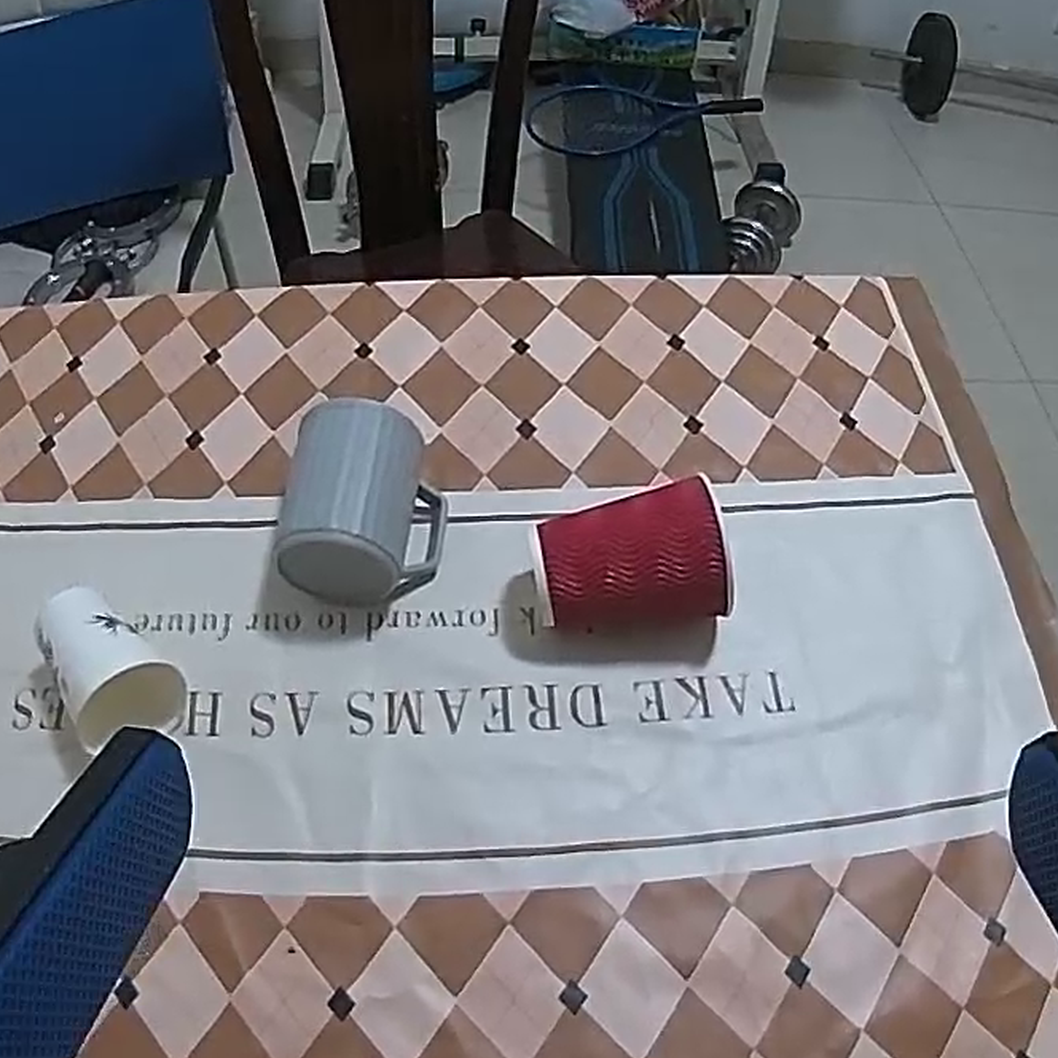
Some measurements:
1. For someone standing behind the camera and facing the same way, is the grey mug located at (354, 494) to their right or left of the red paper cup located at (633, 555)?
left
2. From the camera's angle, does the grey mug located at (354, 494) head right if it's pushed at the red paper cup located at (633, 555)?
yes
